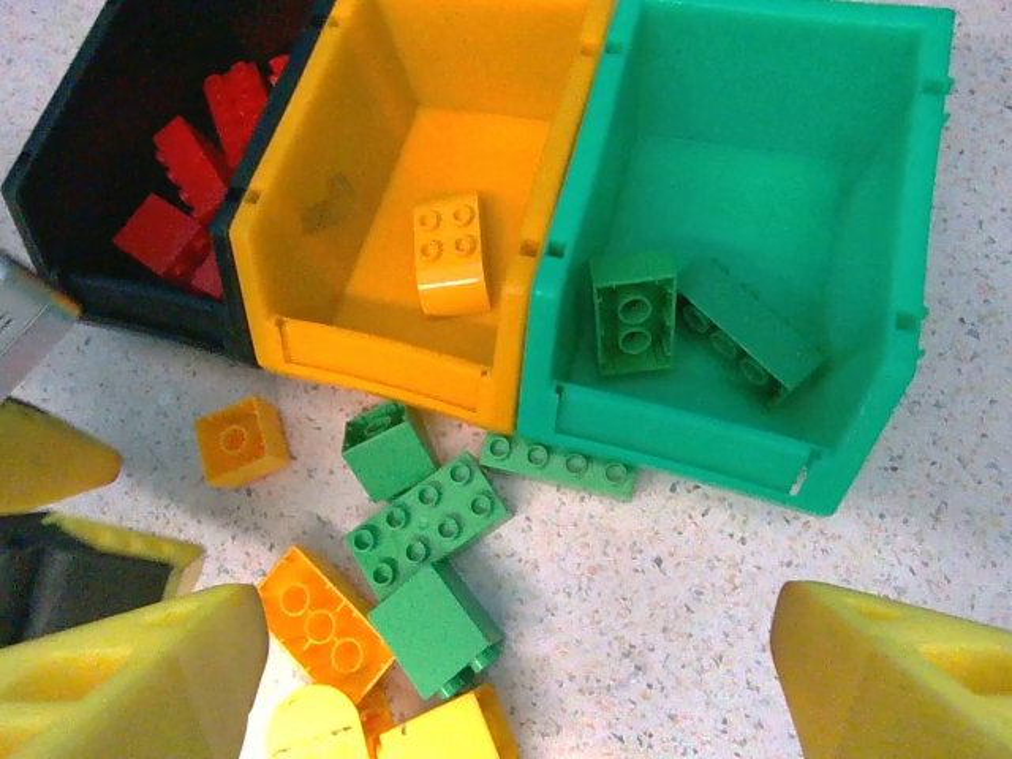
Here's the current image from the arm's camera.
Ranked by vertical place in the image, with rank 1 nearest the top edge, which of the yellow lego at pixel [448, 222] or the green brick at pixel [440, 633] has the lower-numbered rank?
Answer: the yellow lego
Sliding a ruler held flat across the picture from its top edge downward, which of the green brick at pixel [440, 633] or the yellow lego at pixel [448, 222] does the ruler reach first?
Answer: the yellow lego
